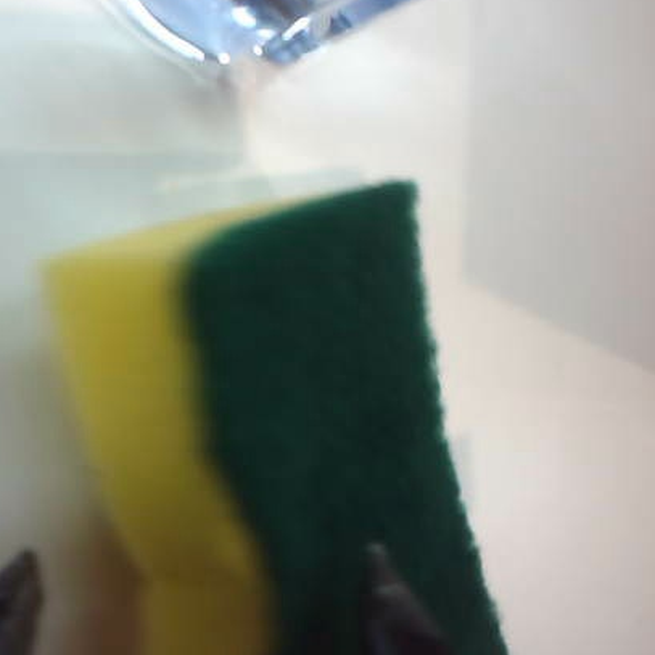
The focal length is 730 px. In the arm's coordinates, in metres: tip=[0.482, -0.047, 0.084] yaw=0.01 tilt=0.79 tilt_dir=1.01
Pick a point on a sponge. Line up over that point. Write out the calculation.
Sponge: pixel (274, 432)
Spot straight below the gripper: (108, 524)
Error right in the picture ≈ 0.023 m
Error up in the picture ≈ 0.017 m
Picture right, in the arm's axes = (cos(yaw), sin(yaw)) = (cos(0.01), sin(0.01)) = (1.000, 0.010)
Picture up, in the arm's axes = (-sin(yaw), cos(yaw)) = (-0.010, 1.000)
Move = error right × picture right + error up × picture up = 0.023 × (1.000, 0.010) + 0.017 × (-0.010, 1.000) = (0.023, 0.017) m
New position = tip + move = (0.482, -0.047) + (0.023, 0.017) = (0.505, -0.030) m
Length of the move = √(0.023² + 0.017²) = 0.029 m
Lined up already (within 0.02 m)? 0.029 ≥ 0.02, so no
